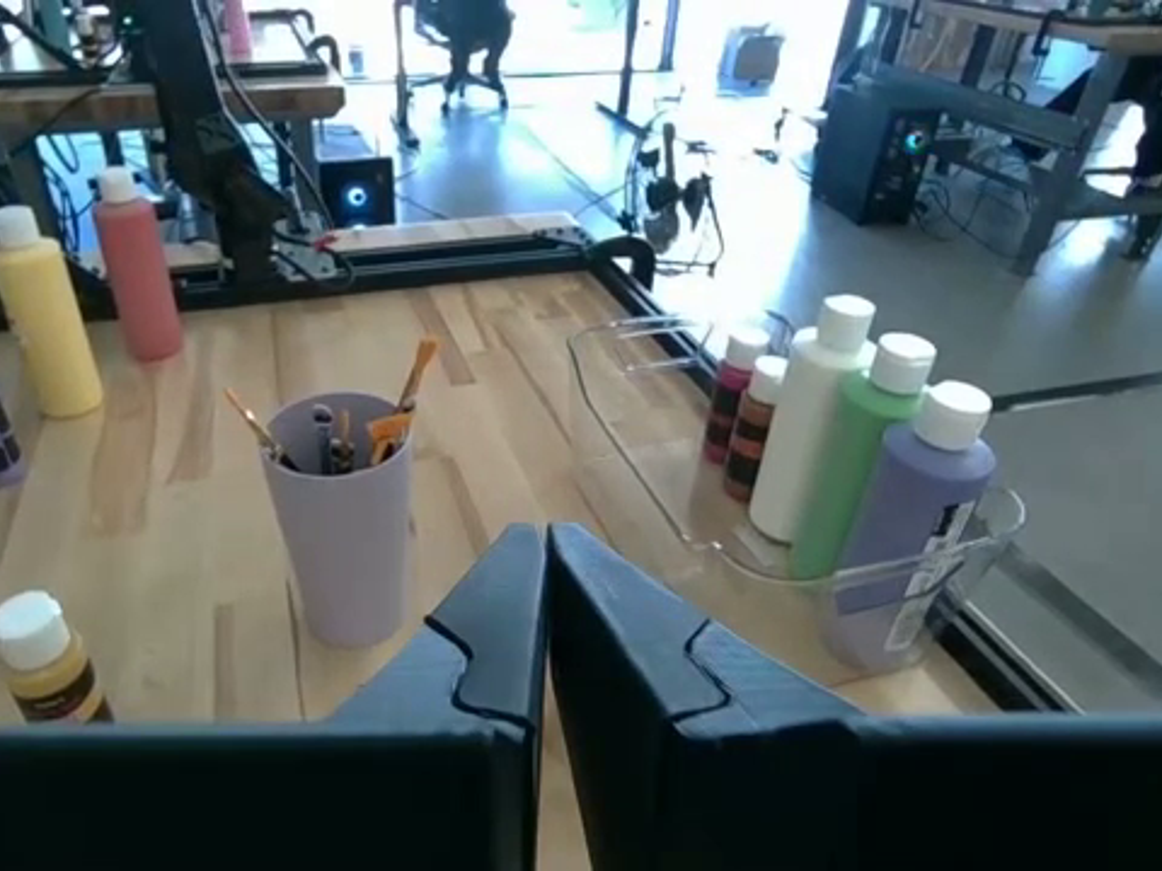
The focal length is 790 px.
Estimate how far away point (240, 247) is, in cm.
77.0
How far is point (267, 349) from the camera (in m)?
0.723
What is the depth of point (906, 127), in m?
2.994
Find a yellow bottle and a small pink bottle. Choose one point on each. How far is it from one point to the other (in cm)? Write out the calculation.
Yellow bottle: at (30, 267), depth ≈ 55.7 cm
Small pink bottle: at (127, 214), depth ≈ 63.5 cm
Offset across the image ≈ 6.9 cm
Depth offset = 63.5 - 55.7 = 7.8 cm
Straight-line distance = sqrt(offset across the image^2 + depth offset^2) = sqrt(6.9^2 + 7.8^2) = 10.4 cm
